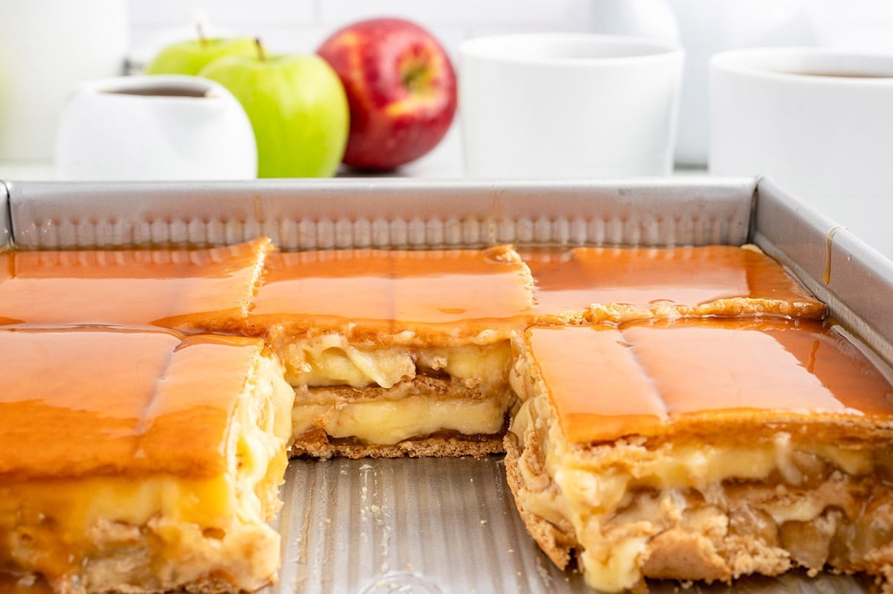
Of the red apple at <392, 90> and the white coffee cup at <568, 104>, which lies nearer to the camera?
white coffee cup
Quick check: how far is pixel <615, 143> from the red apple at <392, 90>? Measure in centimetres.
12.8
Compare pixel <853, 316> with the green apple at <289, 112>: which one is closer to the camera?
pixel <853, 316>
Is distance camera to pixel <278, 362> smaller than 30 centimeters?
nope
Pixel <615, 143> — depth? Measure in centimetres.
58.9
From the camera, how far is pixel <350, 56>? Measure in centimetres.
66.8
Could you work out the distance between the white coffee cup at <568, 104> and pixel <278, 362>? Measure in centimetres.
16.9
